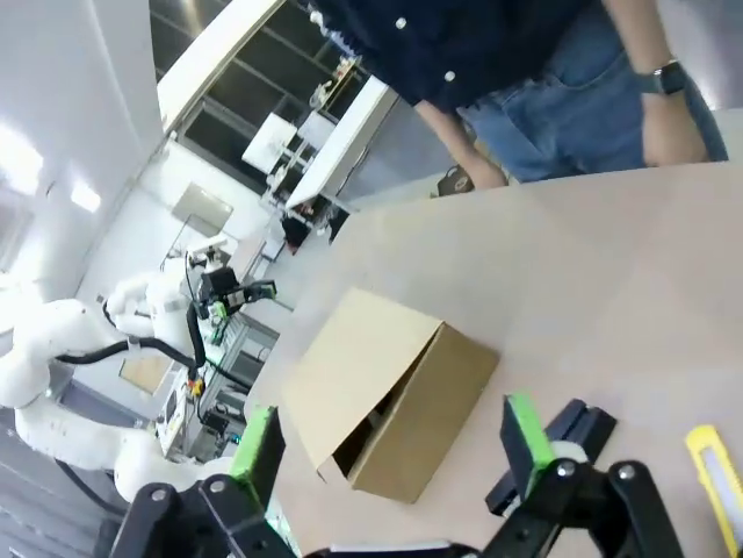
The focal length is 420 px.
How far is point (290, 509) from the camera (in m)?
0.595
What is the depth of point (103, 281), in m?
4.976
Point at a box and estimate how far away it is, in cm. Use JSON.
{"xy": [383, 392], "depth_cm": 40.1}
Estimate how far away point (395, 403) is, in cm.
38.5
